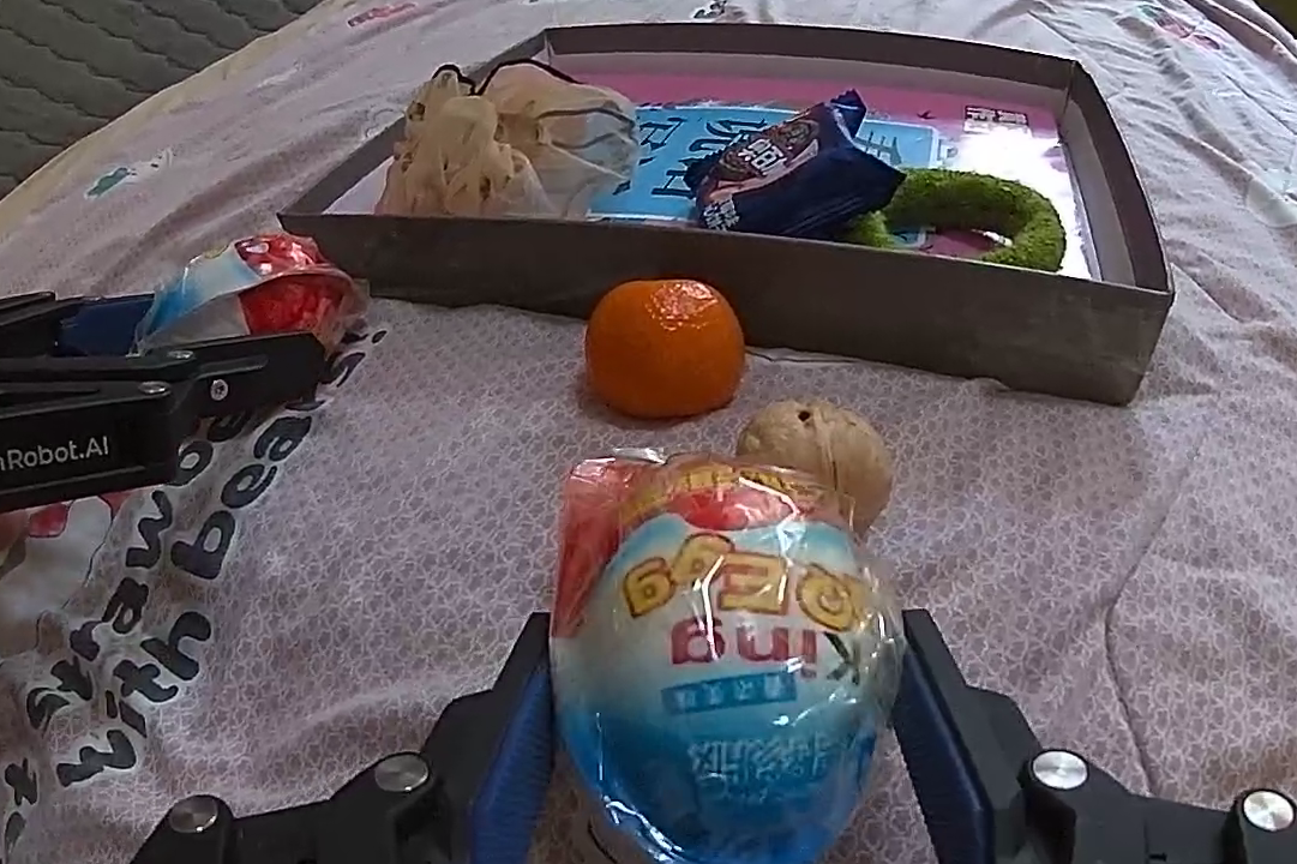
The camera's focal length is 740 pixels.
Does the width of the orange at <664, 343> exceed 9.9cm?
no
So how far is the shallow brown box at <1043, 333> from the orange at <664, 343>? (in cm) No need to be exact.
Approximately 10cm.
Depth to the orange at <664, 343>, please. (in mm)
Depth: 174mm.
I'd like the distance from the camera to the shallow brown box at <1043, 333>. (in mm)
182mm or so.
